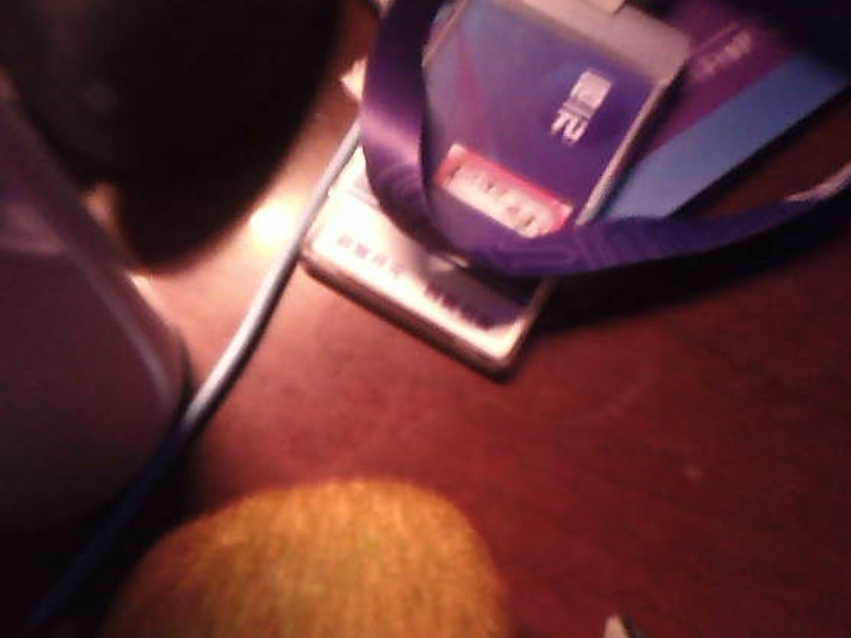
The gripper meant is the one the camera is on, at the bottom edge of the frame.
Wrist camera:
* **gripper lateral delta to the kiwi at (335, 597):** left by 0.1 centimetres
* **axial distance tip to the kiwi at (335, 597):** 0.8 centimetres
